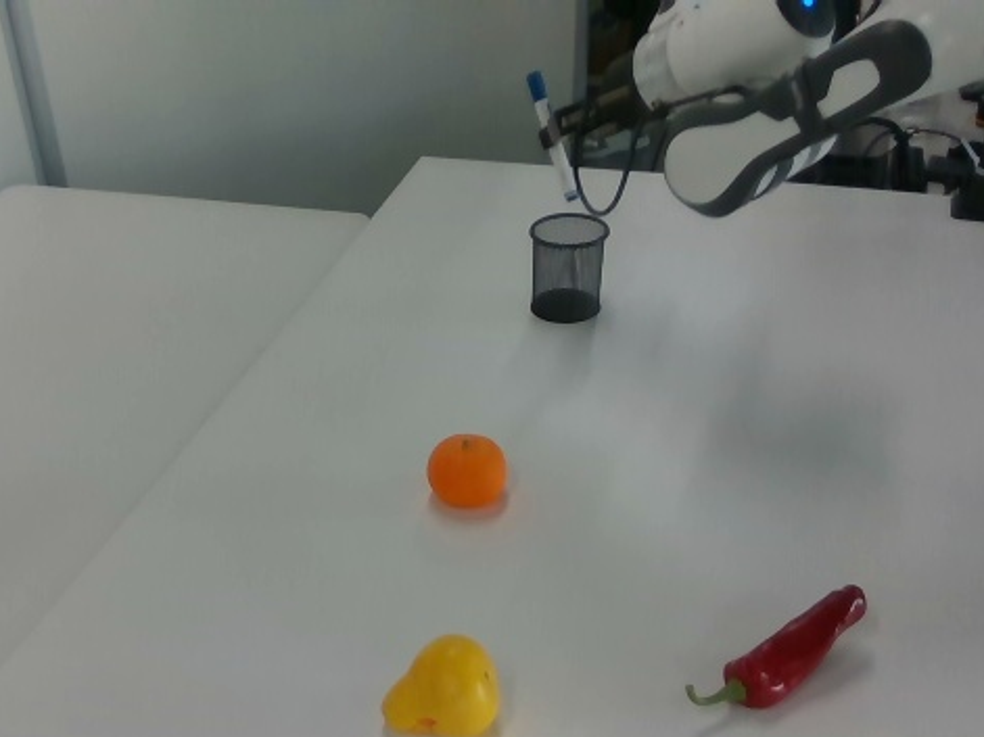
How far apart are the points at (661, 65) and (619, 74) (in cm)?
6.6
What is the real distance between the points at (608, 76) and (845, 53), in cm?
31.4
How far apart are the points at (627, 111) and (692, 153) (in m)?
0.18
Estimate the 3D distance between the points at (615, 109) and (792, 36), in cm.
21.5
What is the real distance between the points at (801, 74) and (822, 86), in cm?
2.2
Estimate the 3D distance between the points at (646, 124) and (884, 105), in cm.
31.4
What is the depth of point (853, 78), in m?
1.00
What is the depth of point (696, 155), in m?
1.11
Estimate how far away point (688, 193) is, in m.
1.14
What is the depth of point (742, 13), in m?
1.11
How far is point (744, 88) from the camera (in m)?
1.15
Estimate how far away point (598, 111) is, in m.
1.30
